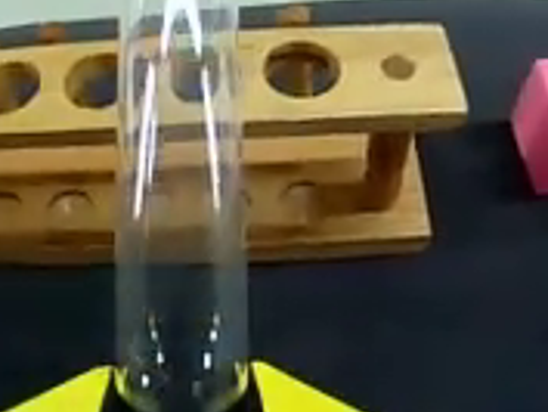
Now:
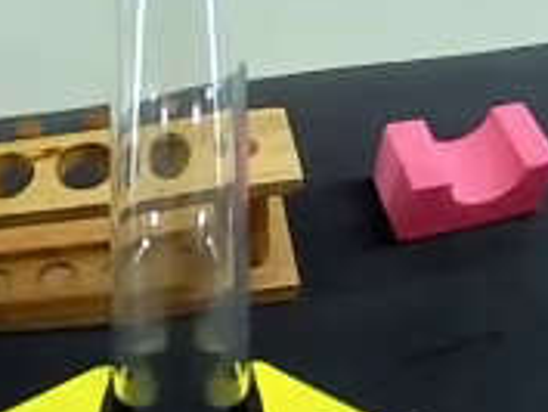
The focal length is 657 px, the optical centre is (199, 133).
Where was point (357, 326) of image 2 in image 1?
[487, 290]
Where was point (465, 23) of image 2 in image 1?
out of view
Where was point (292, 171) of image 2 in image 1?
[453, 102]
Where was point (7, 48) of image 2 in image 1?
out of view
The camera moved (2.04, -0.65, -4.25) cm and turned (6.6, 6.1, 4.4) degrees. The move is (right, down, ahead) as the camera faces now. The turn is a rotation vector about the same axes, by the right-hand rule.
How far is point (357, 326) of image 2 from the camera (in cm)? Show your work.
Match in image 1: (487, 290)
Lens distortion: too large to triangulate
Depth ≈ 26.8 cm
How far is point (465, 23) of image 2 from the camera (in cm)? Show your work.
Match in image 1: out of view, so can't triangulate
Depth ≈ 176.4 cm
